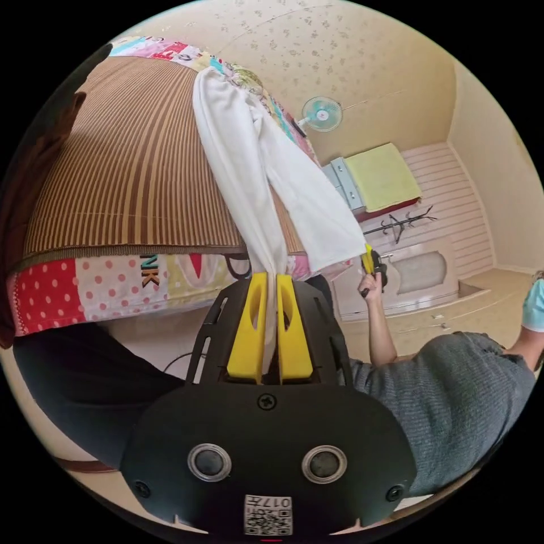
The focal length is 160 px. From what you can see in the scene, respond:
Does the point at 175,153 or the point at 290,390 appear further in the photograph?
the point at 175,153

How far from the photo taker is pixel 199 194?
0.29 meters

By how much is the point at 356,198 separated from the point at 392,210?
0.81 metres

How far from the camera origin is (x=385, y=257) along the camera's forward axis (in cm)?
263.3

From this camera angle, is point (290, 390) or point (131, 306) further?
point (131, 306)

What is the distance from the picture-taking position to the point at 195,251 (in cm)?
26.6

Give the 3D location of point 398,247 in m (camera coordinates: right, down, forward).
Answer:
(2.346, -0.568, 2.453)

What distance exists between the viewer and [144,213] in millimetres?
194

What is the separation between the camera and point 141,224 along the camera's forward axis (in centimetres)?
18.9

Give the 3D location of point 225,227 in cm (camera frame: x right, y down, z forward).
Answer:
(-10.3, -10.7, 32.1)

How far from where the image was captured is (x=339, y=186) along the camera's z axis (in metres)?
2.31

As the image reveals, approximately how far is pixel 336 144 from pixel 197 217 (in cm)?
280.8

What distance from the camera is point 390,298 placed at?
2744 millimetres

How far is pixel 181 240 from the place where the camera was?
0.24 metres

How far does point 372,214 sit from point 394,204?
0.47 m

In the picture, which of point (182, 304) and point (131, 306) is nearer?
point (131, 306)

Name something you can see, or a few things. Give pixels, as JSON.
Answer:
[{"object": "patchwork quilt", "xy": [102, 283]}, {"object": "white pants", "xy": [238, 147]}, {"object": "brown striped mat", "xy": [124, 170]}, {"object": "fan", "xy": [321, 113]}]

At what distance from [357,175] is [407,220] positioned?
1.18 m
